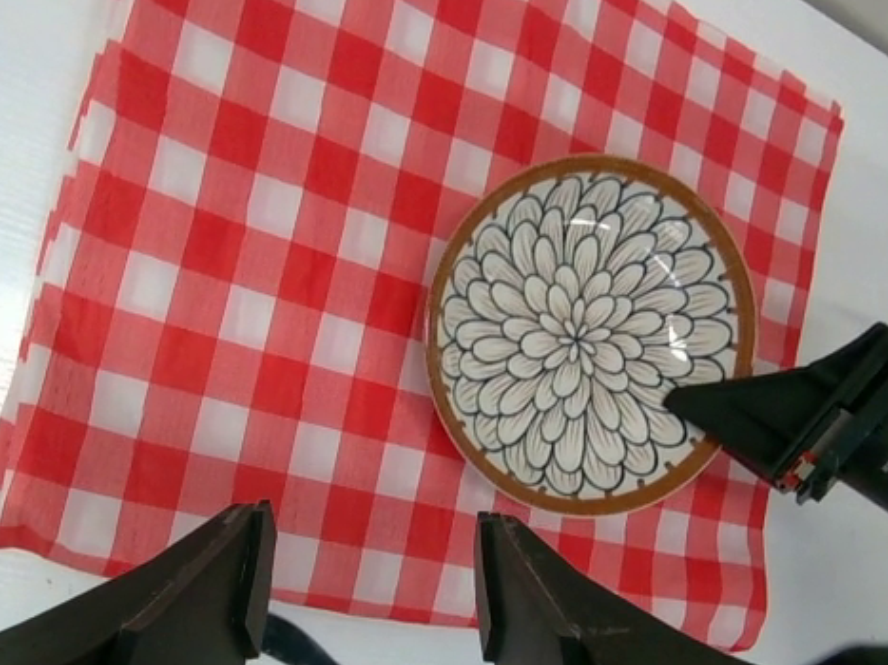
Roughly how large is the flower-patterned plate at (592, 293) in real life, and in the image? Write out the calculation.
True size ≈ 20.7 cm
Edge pixels: (590, 156), (590, 513)
Size in the image = 513 − 156 = 357 px
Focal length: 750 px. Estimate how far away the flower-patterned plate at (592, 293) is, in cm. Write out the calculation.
Distance from the camera = focal length × true size / size in the image = 750 × 20.7 / 357 = 43.5 cm
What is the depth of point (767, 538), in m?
0.589
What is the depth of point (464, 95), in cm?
45.7
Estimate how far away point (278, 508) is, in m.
0.422
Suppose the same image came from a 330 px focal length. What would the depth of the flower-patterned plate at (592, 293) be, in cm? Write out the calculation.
Distance from the camera = focal length × true size / size in the image = 330 × 20.7 / 357 = 19.1 cm
